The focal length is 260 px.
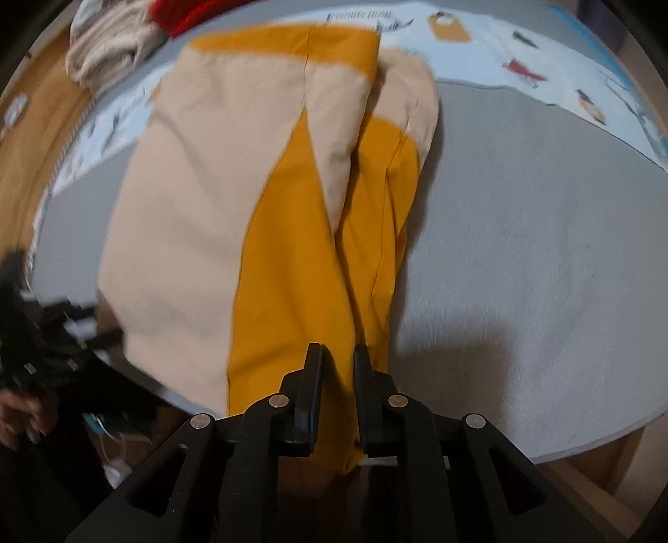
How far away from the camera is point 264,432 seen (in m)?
0.062

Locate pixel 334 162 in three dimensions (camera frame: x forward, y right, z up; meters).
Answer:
(0.133, -0.001, 0.068)

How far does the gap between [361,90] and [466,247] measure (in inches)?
5.92

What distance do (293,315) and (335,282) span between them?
0.027 metres

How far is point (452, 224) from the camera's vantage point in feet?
0.666

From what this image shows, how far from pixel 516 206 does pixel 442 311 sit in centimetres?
12.9

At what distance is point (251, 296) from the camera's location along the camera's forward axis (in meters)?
0.129

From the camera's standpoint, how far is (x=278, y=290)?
0.126m

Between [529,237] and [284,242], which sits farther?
[529,237]

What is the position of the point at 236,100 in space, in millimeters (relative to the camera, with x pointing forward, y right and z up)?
(158, -80, 147)

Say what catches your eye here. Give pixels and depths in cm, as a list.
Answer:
- garment [267, 233]: 13.1 cm

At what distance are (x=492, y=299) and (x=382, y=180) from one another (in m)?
0.141

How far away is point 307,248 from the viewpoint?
4.99 inches

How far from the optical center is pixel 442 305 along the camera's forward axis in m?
0.198

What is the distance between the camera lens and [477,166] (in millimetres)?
204

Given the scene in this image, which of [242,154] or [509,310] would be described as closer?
[242,154]

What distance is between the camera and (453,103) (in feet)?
0.710

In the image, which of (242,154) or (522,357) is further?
(522,357)
